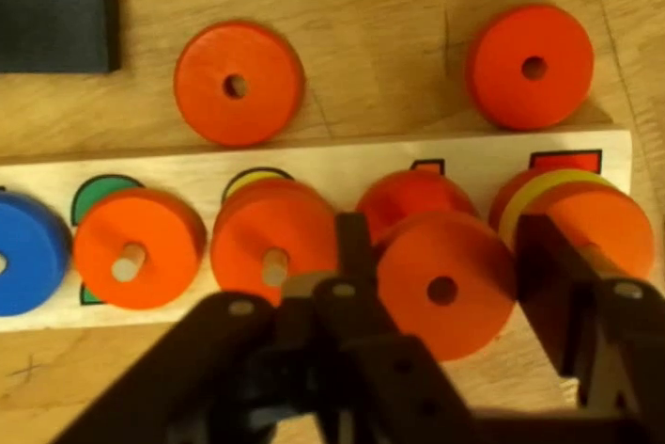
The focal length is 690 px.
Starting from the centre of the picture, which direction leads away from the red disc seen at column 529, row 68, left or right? left
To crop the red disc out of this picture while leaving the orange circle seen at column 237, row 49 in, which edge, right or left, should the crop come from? right
